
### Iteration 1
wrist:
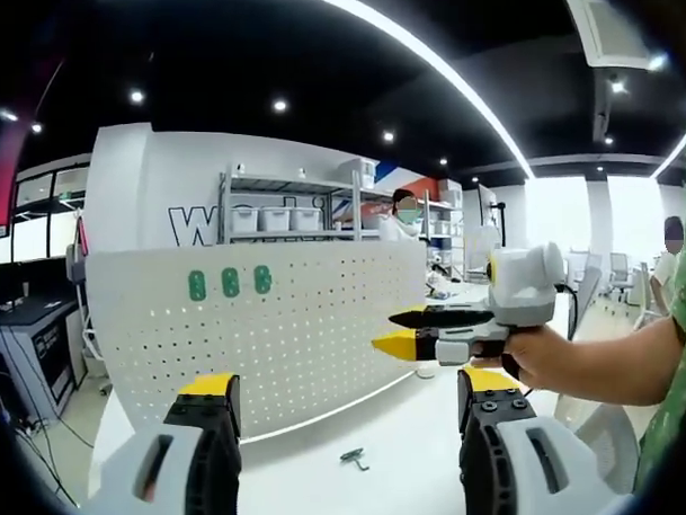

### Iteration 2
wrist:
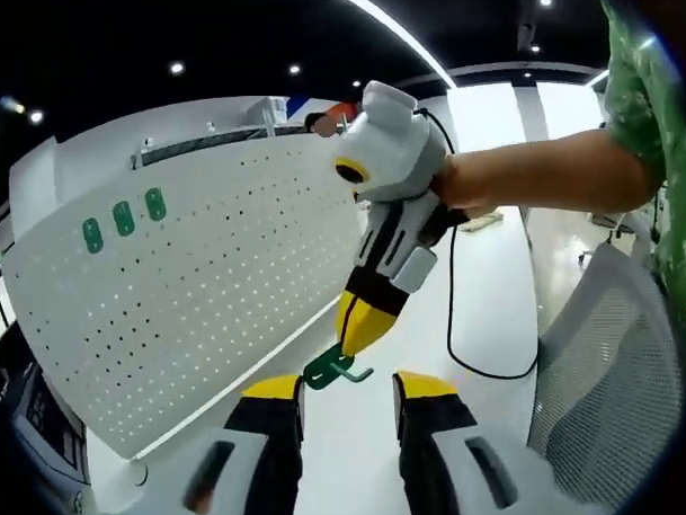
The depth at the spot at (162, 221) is 25.2 centimetres.
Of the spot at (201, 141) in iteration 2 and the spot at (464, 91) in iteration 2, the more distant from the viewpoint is the spot at (464, 91) in iteration 2.
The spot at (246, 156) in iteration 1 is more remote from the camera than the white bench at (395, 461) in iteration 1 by 226.3 centimetres.
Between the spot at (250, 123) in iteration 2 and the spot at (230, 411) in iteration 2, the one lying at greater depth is the spot at (250, 123) in iteration 2.
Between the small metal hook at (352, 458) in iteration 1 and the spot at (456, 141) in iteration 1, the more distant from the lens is the spot at (456, 141) in iteration 1.
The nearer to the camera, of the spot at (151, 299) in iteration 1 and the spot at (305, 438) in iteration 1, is the spot at (151, 299) in iteration 1.
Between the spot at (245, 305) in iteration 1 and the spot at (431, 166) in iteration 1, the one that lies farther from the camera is the spot at (431, 166) in iteration 1.
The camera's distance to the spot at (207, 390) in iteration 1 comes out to 8.2 centimetres.
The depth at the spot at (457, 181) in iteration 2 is 15.7 centimetres.
